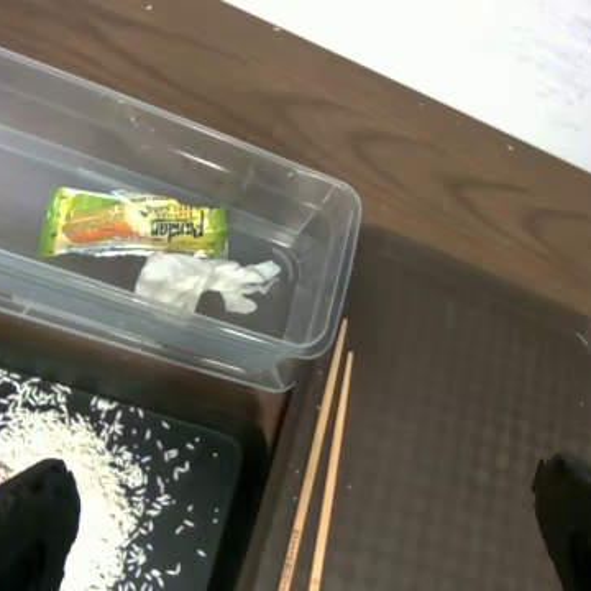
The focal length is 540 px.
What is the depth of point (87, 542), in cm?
33.9
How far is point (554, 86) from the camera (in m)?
0.53
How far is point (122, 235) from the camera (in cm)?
40.5
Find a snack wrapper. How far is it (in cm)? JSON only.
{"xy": [128, 222], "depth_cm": 41.0}
